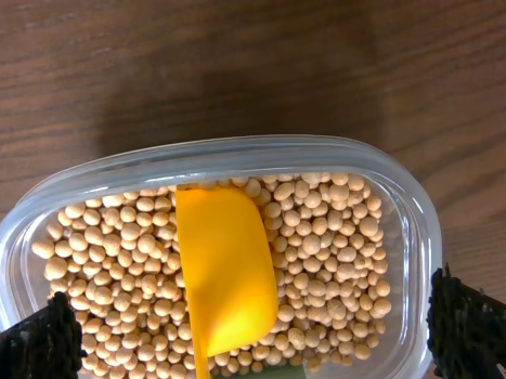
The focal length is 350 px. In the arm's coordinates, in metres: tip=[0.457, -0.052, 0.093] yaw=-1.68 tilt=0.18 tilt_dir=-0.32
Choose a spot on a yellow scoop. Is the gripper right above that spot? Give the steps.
Yellow scoop: at (224, 247)
Going straight down, the gripper lands at: (238, 267)
Error right in the image ≈ -0.005 m
Error up in the image ≈ 0.007 m
Image right, in the arm's axes = (cos(yaw), sin(yaw)) = (cos(-1.68), sin(-1.68)) = (-0.109, -0.994)
Image up, in the arm's axes = (-sin(yaw), cos(yaw)) = (0.994, -0.109)
Move = error right × image right + error up × image up = -0.005 × (-0.109, -0.994) + 0.007 × (0.994, -0.109) = (0.008, 0.004) m
New position = tip + move = (0.457, -0.052) + (0.008, 0.004) = (0.465, -0.048) m
Length of the move = √(0.008² + 0.004²) = 0.009 m
Lined up (within 0.02 m)? 0.009 < 0.02, so yes
